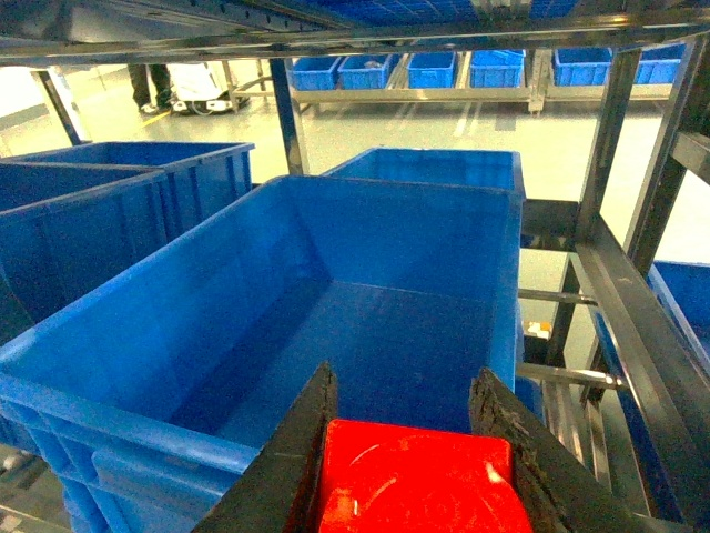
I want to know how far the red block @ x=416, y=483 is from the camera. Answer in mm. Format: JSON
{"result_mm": 65}
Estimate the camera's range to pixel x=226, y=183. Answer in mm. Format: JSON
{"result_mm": 1018}
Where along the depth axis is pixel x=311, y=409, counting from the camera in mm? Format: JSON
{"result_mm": 82}
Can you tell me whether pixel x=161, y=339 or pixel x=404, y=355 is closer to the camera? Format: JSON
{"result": "pixel x=161, y=339"}
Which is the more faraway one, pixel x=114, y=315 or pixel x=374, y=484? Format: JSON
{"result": "pixel x=114, y=315"}
